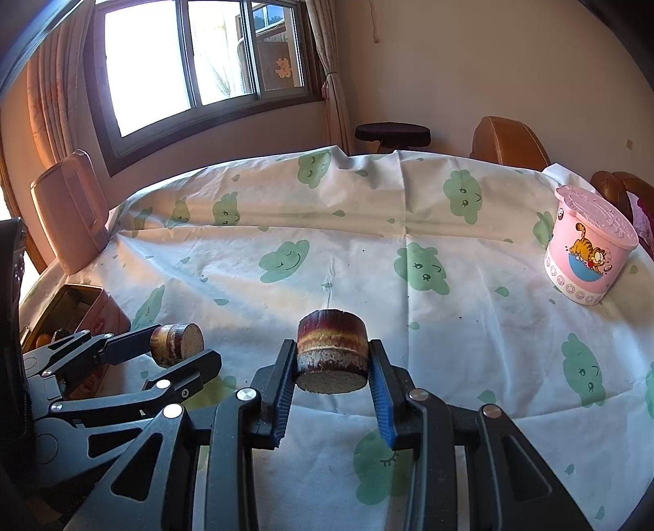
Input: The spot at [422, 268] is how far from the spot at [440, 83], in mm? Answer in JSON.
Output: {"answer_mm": 2231}
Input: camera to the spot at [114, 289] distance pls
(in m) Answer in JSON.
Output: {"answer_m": 0.234}
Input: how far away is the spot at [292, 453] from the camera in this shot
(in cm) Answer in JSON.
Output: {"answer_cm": 10.8}
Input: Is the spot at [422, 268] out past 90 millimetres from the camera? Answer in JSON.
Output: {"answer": true}
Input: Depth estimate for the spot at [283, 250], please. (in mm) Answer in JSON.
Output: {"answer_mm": 244}
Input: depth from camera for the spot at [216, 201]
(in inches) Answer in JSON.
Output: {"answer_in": 11.7}
